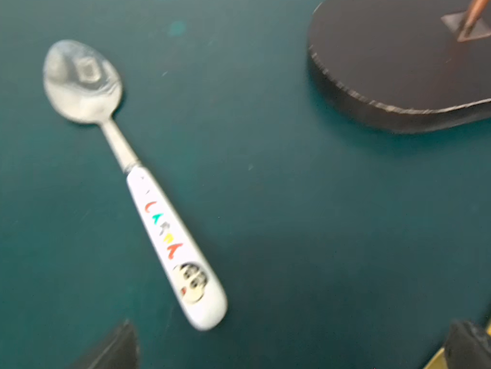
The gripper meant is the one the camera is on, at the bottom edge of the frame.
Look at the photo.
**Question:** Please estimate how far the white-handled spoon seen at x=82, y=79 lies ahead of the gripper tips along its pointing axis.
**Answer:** Approx. 0.148m

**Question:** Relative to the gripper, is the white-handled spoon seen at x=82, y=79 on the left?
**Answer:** Yes

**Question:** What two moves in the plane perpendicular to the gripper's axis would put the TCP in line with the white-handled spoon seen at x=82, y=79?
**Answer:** Left 0.131m; up 0.040m

